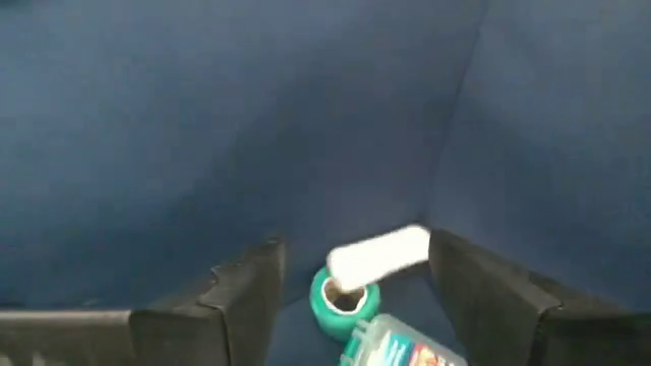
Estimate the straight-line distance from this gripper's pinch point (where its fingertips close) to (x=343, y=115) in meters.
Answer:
0.054

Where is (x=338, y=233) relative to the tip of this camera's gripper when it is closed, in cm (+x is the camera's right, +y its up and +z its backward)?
(-0.4, -1.1, -9.3)

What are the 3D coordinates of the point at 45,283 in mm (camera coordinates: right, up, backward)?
(-116, -40, -134)

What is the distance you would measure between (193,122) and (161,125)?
1.0cm

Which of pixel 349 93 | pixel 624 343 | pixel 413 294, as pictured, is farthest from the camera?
pixel 413 294

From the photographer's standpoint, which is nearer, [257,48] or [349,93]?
[257,48]

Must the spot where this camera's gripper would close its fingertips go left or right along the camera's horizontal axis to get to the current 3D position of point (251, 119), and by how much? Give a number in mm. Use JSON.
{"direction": "left", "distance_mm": 38}

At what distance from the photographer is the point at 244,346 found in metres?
0.069

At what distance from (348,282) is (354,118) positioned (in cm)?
11.6

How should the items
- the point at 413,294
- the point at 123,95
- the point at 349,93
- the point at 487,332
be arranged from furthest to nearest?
the point at 413,294 → the point at 349,93 → the point at 123,95 → the point at 487,332

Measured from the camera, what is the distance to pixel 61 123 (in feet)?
0.308

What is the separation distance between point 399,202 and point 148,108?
0.146m

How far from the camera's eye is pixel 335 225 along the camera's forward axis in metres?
0.194

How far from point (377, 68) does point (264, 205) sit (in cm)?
7.9

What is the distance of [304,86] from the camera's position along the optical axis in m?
0.118

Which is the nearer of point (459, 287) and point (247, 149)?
point (459, 287)

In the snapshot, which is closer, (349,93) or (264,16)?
(264,16)

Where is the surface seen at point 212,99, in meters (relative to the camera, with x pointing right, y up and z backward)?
(-0.038, 0.028, -0.107)

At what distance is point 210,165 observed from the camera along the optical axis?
12.6 cm

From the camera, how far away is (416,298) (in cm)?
25.1

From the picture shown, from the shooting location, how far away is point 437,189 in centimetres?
18.7

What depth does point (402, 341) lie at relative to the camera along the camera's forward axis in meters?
0.181

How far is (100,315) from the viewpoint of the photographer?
1.39 inches

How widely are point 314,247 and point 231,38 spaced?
0.452 feet

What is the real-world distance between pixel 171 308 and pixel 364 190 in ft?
0.436

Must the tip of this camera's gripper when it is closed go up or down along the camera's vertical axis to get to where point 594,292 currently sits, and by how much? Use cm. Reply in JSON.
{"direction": "down", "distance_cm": 2.2}

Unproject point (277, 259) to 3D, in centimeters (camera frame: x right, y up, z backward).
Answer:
(-1.4, -2.0, -9.1)
